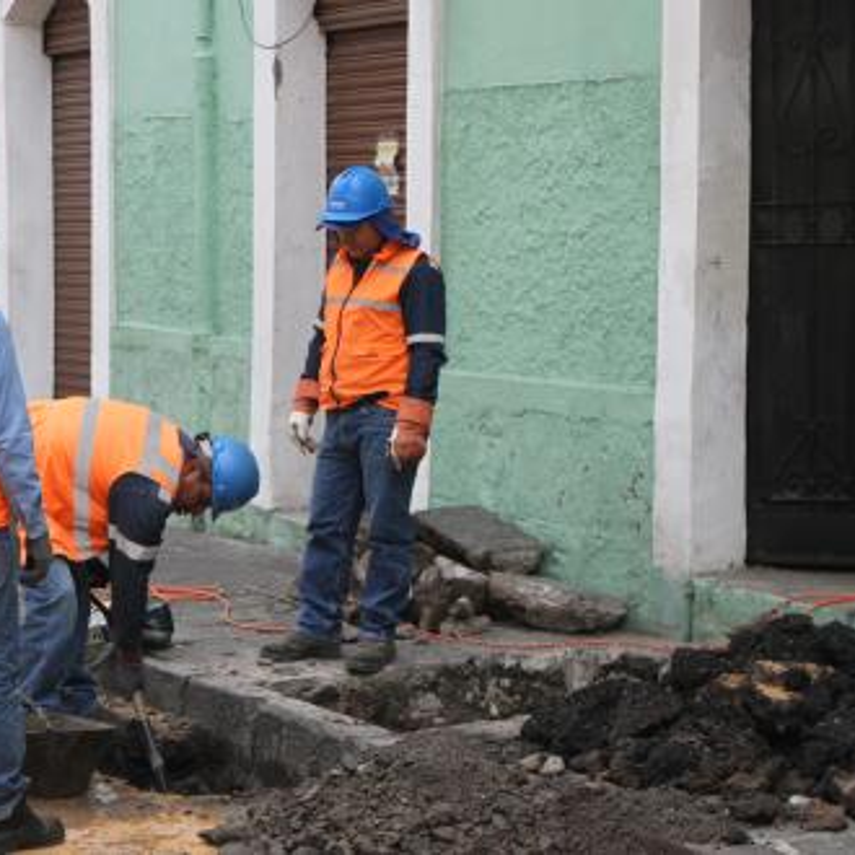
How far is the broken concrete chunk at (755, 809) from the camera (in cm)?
670.3
